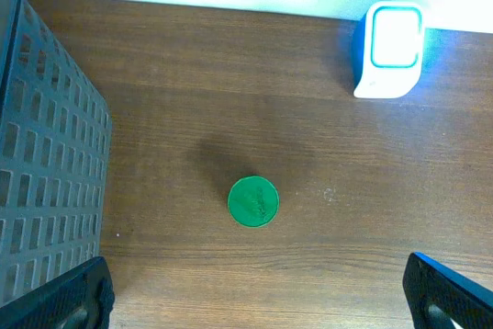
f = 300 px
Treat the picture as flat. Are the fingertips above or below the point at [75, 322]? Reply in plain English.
The fingertips appear above the point at [75, 322] in the picture.
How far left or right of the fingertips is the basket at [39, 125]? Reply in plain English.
The sideways correction needed to align the end effector with the basket at [39, 125] is 18.9 cm to the left.
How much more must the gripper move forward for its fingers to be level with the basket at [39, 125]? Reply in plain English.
Along where the gripper points, the separation between its tips and the basket at [39, 125] is 17.1 cm.
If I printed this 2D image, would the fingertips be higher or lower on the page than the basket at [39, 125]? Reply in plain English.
The fingertips are lower in the 2D image.
